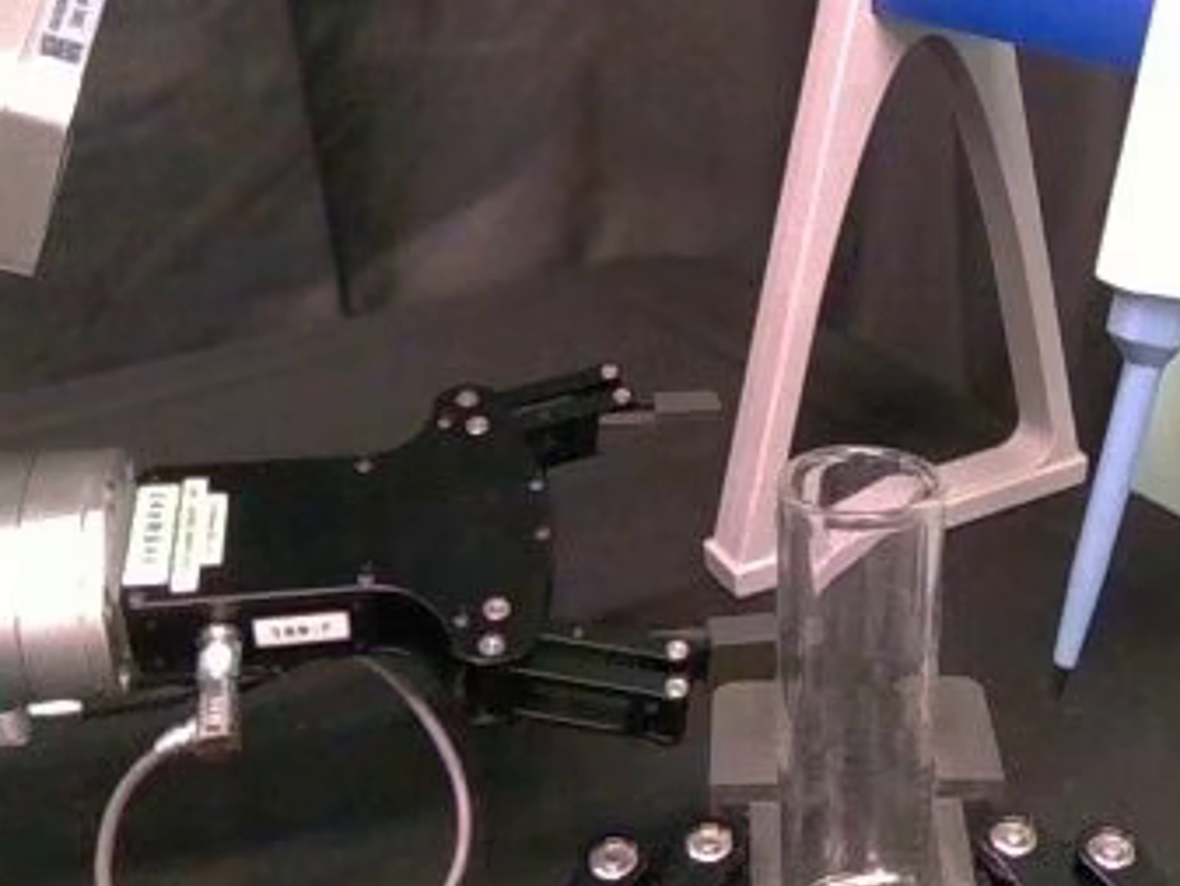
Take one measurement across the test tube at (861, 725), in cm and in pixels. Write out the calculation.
Actual size ≈ 1.4 cm
Opposite edges: (786, 726), (930, 725)
Size in the image = √((930 - 786)² + (726 - 725)²) = 144 px
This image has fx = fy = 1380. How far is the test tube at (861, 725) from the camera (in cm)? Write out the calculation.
Depth = focal length × actual size / size in the image = 1380 × 1.4 / 144 = 13.4 cm
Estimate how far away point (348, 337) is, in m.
0.742
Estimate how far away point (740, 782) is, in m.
0.143
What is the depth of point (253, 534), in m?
0.320
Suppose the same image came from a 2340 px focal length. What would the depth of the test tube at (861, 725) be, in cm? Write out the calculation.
Depth = focal length × actual size / size in the image = 2340 × 1.4 / 144 = 22.8 cm
